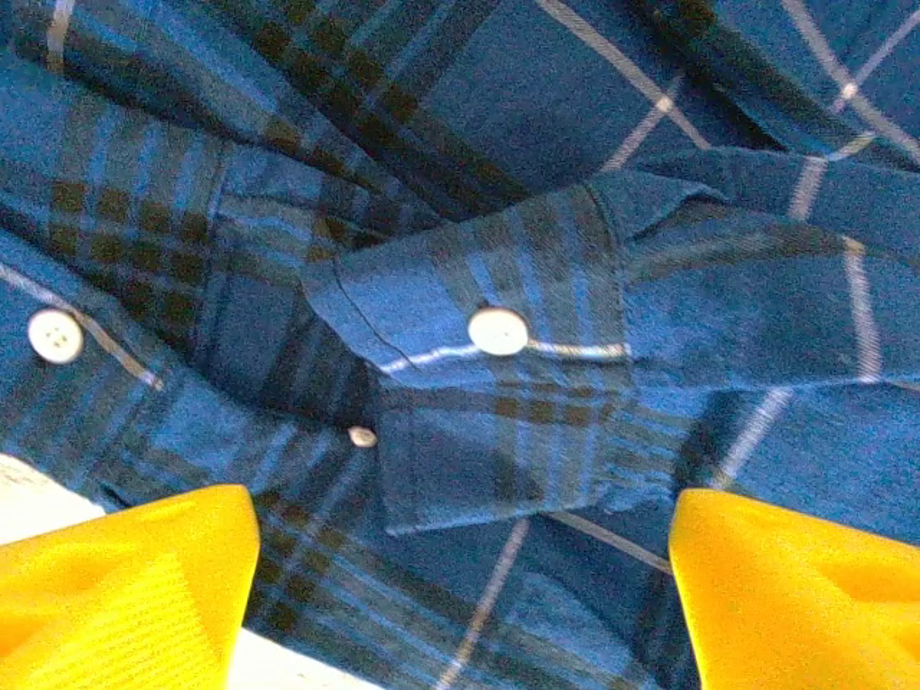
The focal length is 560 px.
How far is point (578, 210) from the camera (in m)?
0.102
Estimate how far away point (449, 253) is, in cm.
10.5
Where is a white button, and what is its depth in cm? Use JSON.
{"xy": [499, 331], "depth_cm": 11.6}
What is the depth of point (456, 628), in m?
0.158
